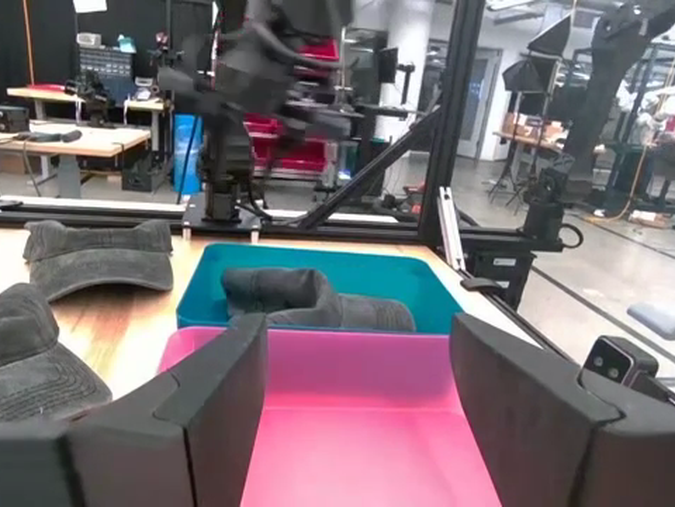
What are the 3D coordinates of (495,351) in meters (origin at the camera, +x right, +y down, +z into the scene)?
(0.029, 0.018, 0.084)

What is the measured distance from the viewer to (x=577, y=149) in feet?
2.491

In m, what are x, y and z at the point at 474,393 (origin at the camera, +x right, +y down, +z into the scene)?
(0.028, 0.028, 0.093)

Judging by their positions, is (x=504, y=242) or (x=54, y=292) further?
(x=504, y=242)

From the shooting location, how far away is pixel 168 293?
54.8 cm

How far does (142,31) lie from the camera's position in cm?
410.1

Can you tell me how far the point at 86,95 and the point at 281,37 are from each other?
3.365 meters

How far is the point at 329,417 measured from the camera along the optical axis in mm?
375

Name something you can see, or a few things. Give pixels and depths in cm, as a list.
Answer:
- hat [310,299]: 41.0 cm
- bins [359,354]: 37.1 cm

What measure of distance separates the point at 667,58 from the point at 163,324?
5215mm

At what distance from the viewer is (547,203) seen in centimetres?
89.5

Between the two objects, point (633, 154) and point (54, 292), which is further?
point (633, 154)

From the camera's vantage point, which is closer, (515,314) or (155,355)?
(155,355)

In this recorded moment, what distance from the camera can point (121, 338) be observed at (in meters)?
0.445

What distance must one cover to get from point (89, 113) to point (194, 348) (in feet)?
11.160

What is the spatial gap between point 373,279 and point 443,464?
0.255 m

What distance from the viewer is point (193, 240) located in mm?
734

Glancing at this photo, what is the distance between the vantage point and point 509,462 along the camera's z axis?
3.17 inches
